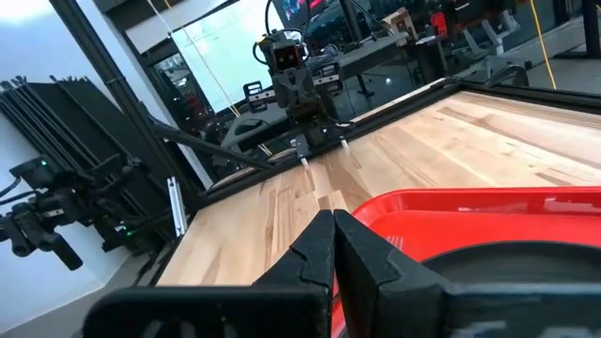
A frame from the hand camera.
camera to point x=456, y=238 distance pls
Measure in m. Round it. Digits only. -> 0.3
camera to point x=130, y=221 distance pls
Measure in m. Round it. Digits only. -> 0.8
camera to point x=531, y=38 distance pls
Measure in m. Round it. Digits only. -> 3.4
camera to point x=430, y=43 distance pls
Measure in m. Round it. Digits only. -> 2.3
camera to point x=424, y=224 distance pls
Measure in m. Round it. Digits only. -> 0.4
